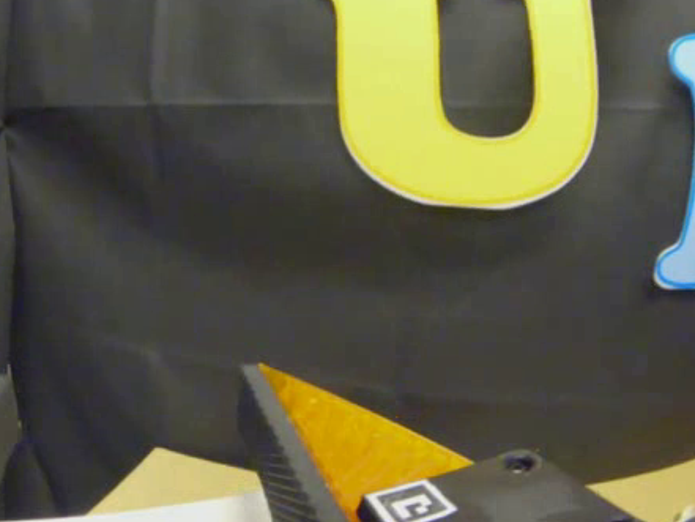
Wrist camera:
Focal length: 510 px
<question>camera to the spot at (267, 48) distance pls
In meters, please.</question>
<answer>0.550 meters</answer>
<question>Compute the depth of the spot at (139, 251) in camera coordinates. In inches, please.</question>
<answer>25.6 inches</answer>
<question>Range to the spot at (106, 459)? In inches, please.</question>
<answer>31.9 inches</answer>
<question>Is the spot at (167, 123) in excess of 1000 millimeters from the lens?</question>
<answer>No</answer>
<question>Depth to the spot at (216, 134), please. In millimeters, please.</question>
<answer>584 millimeters</answer>
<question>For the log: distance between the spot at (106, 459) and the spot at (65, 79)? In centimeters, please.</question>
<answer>77.1 centimeters</answer>
